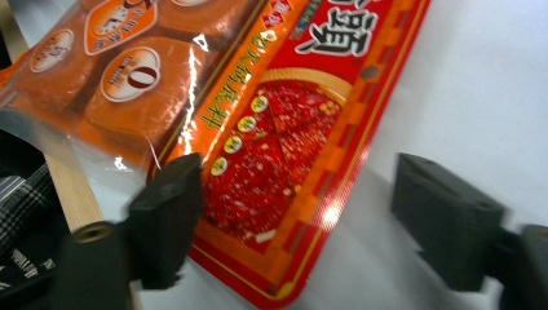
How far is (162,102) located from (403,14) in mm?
117

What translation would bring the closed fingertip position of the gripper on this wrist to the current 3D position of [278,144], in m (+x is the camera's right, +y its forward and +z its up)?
(-0.007, 0.001, 0.011)

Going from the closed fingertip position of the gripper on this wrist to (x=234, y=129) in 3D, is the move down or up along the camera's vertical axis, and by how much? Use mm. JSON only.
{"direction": "up", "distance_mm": 18}

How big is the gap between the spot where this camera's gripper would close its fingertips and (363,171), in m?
0.030

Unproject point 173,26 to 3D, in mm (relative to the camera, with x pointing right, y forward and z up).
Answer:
(-56, 156, 72)

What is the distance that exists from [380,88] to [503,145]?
2.09 inches

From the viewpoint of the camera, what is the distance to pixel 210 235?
103 mm

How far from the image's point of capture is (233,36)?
14.7 centimetres

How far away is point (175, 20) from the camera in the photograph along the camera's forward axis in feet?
0.517

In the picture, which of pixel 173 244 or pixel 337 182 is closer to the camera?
pixel 173 244

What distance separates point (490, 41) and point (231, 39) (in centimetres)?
12.3

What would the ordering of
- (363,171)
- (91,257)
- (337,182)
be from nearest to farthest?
1. (91,257)
2. (337,182)
3. (363,171)

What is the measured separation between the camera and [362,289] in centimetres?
10.1

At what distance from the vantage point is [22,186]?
24.9 centimetres

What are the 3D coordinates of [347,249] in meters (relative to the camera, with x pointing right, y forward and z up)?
(0.028, 0.107, -0.037)

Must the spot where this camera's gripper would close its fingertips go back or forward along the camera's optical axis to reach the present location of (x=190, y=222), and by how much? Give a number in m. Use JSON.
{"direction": "back", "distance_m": 0.028}

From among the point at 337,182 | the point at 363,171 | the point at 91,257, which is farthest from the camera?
the point at 363,171

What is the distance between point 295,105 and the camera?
0.120 meters

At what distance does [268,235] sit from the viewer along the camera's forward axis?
0.093 metres

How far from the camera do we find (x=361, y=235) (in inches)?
4.26

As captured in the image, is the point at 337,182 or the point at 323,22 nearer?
the point at 337,182

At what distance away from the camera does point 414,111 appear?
12.3 cm

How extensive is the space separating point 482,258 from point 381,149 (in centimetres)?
6.1

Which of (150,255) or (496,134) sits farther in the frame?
(496,134)

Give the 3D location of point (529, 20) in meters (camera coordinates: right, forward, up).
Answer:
(0.116, 0.127, 0.061)

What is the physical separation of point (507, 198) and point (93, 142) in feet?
0.620

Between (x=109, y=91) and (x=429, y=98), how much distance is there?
16.0 centimetres
